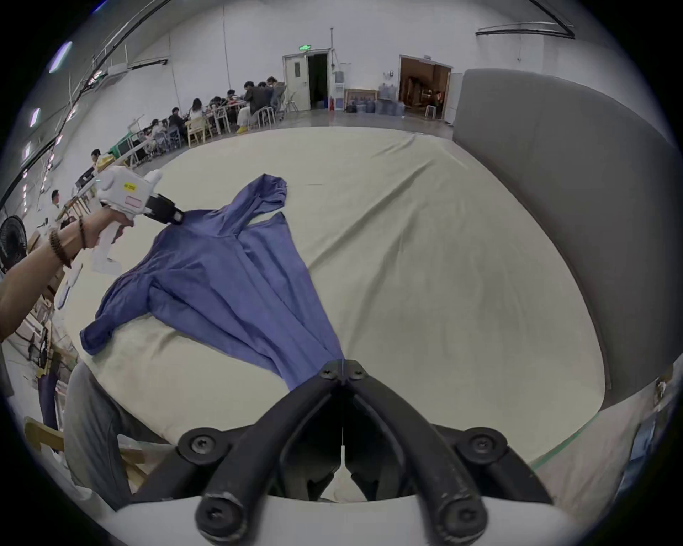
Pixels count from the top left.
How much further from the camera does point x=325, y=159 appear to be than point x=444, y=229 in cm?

24.5

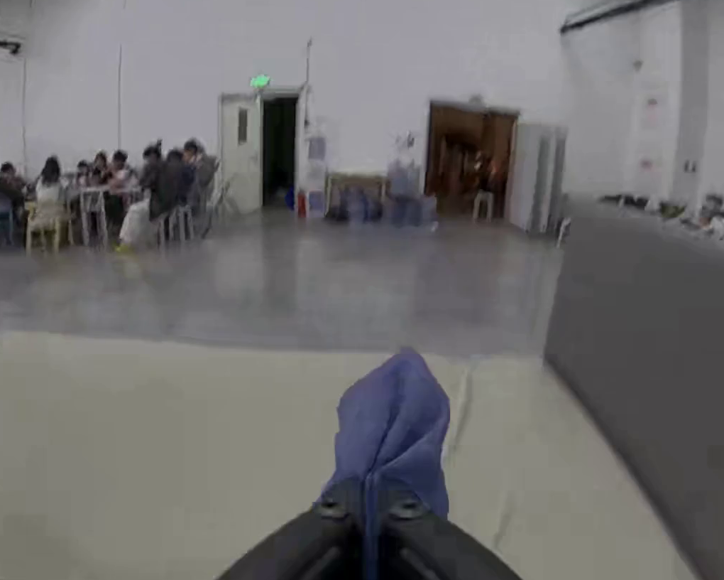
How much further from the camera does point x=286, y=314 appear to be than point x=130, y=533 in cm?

225.0

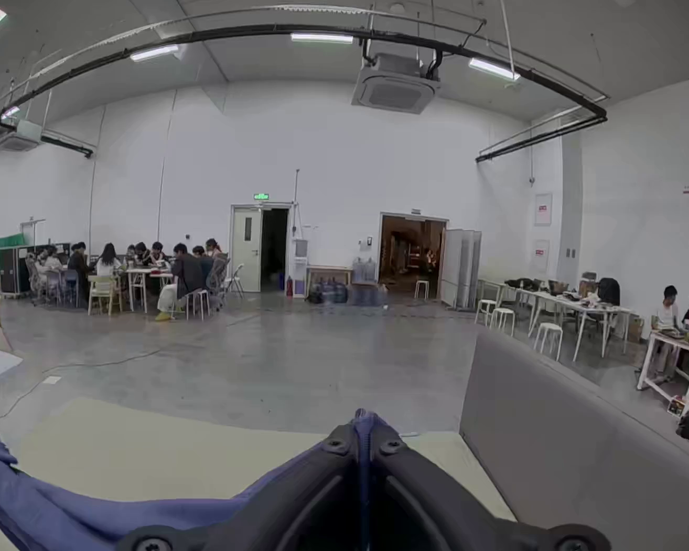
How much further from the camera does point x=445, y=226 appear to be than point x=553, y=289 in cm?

268.0

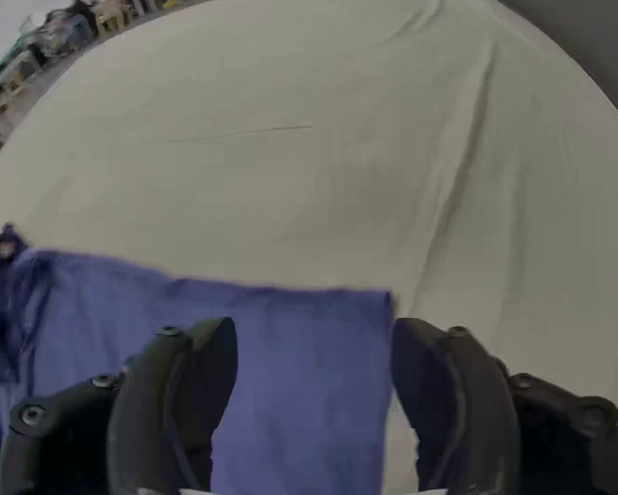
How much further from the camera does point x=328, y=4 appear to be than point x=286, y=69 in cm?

13.0

